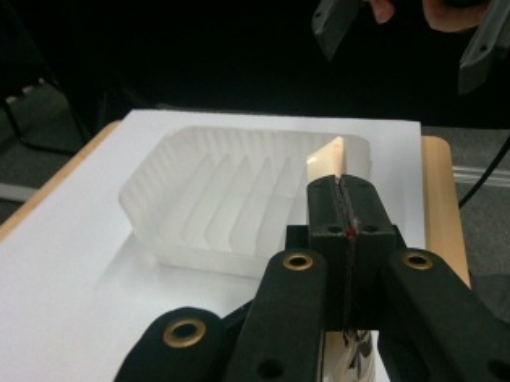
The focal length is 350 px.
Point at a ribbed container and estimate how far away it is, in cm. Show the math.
Pixel: (212, 198)
Opposite edges: (212, 271), (233, 128)
Size in pixels = sqrt((233 - 212)**2 + (271 - 128)**2) = 145 px
Physical size ~ 16.3 cm
Depth = focal length * physical size / size in pixels = 350 * 16.3 / 145 = 39.3 cm
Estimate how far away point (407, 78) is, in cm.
111.7
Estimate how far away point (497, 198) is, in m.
1.274
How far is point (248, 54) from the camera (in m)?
1.177
